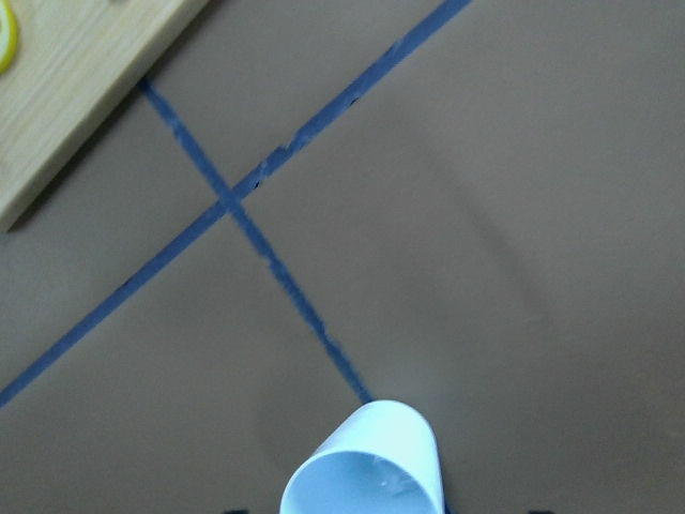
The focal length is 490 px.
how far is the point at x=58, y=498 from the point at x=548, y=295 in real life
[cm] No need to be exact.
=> Around 38 cm.
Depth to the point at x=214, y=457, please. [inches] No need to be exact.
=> Estimated at 13 in.
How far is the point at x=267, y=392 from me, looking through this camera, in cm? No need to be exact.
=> Approximately 32 cm.
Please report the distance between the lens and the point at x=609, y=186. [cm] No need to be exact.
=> 26 cm from the camera.
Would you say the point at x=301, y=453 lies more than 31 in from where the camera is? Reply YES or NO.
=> NO
